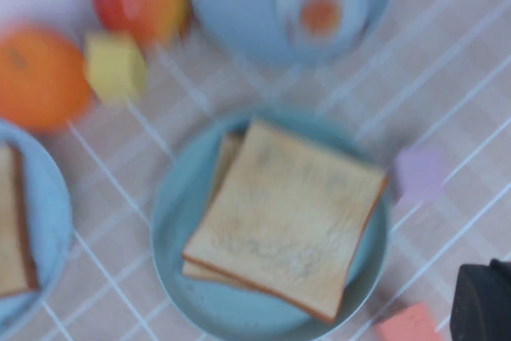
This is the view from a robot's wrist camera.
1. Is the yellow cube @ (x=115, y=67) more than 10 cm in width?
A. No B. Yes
A
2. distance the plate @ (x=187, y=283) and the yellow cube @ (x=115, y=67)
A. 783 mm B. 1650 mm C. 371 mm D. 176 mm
D
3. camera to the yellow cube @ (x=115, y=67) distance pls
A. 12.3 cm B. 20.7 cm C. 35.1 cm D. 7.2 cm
C
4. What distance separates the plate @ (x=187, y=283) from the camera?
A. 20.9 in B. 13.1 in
B
